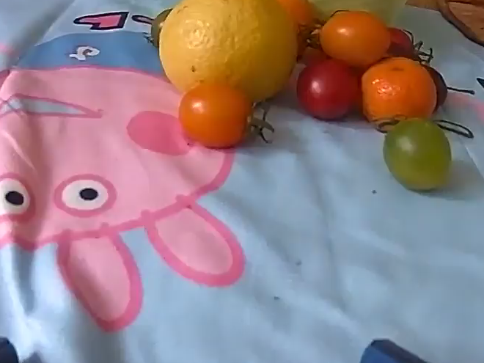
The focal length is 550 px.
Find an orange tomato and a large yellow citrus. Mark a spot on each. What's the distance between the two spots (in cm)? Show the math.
Orange tomato: at (213, 113), depth ≈ 22.3 cm
Large yellow citrus: at (226, 34), depth ≈ 23.2 cm
Offset across the image ≈ 3.8 cm
Depth offset = 23.2 − 22.3 = 0.9 cm
Total distance = √(offset across the image² + depth offset²) = √(3.8² + 0.9²) = 3.9 cm
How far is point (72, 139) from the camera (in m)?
0.234
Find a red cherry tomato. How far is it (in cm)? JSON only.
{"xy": [328, 86], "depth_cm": 24.6}
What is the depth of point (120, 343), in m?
0.156
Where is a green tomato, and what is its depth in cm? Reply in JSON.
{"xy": [417, 153], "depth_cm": 20.7}
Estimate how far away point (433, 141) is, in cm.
20.7
